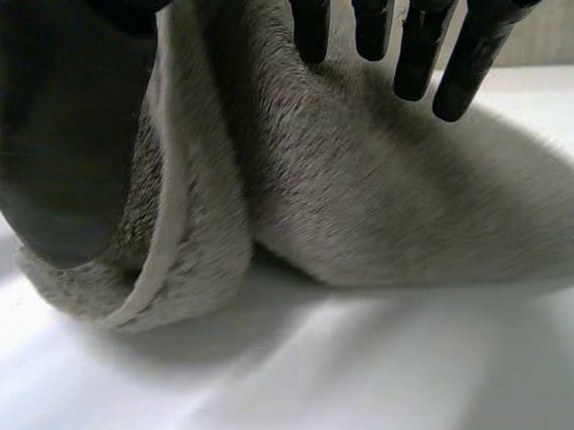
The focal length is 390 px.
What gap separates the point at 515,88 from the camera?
489mm

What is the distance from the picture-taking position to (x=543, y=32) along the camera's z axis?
0.54m

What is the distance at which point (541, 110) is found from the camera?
1.319ft

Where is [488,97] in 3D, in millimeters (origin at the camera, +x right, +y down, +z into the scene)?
(251, -146, 474)

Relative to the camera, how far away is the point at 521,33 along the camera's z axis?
561 mm

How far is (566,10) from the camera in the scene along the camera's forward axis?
1.692ft

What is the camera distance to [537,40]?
21.74 inches

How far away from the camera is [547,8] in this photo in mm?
528

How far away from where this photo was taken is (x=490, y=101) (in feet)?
1.51

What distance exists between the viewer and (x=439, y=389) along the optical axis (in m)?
0.16
